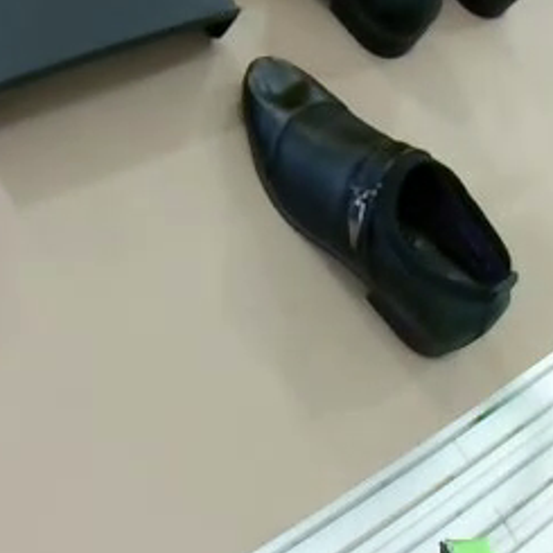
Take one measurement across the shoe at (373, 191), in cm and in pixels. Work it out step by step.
Actual size ≈ 10.0 cm
Edge pixels: (319, 245), (418, 149)
Apparent size = √((418 − 319)² + (245 − 149)²) = 138 px
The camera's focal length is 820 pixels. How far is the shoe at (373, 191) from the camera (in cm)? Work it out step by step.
Distance from the camera = focal length × actual size / apparent size = 820 × 10.0 / 138 = 59.4 cm
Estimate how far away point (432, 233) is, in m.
0.571
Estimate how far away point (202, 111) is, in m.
0.631
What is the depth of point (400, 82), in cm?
68.3
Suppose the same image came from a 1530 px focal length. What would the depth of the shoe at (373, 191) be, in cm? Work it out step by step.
Distance from the camera = focal length × actual size / apparent size = 1530 × 10.0 / 138 = 110.9 cm
